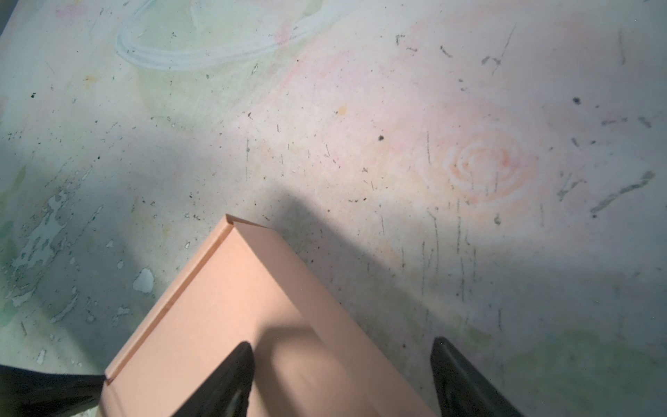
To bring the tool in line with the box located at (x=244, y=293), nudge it left.
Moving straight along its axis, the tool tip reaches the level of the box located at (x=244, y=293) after 0.6 in.
